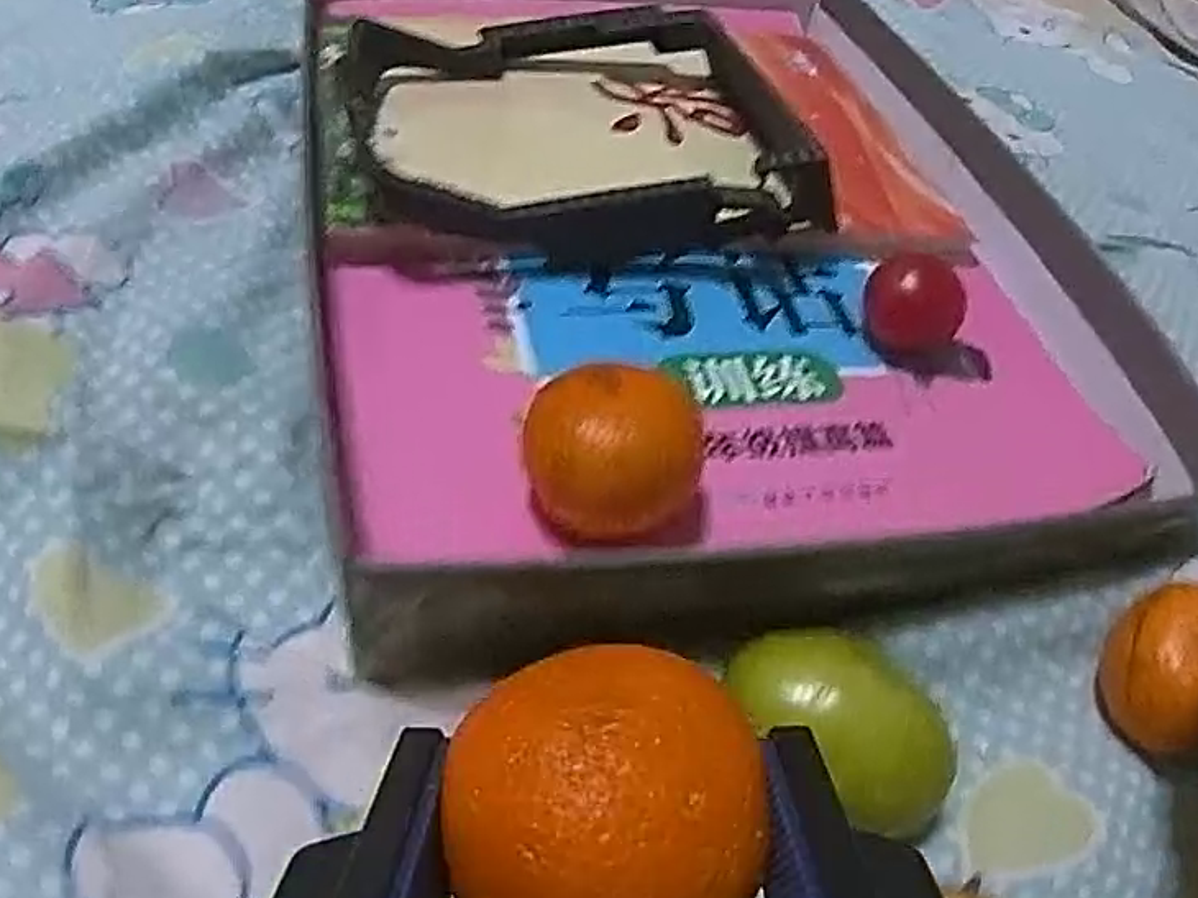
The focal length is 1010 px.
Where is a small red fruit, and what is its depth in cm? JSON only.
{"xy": [918, 299], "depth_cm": 26.2}
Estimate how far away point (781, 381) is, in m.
0.258
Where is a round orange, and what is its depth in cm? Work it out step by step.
Position in the image: (599, 780)
Endpoints: (440, 818), (767, 818)
Size in the image = 767 - 440 = 327 px
Real size ~ 3.6 cm
Depth = focal length * real size / size in the image = 1010 * 3.6 / 327 = 11.1 cm
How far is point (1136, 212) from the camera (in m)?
0.368
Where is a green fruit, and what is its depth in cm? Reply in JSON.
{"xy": [890, 757], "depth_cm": 17.3}
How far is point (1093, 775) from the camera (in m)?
0.199
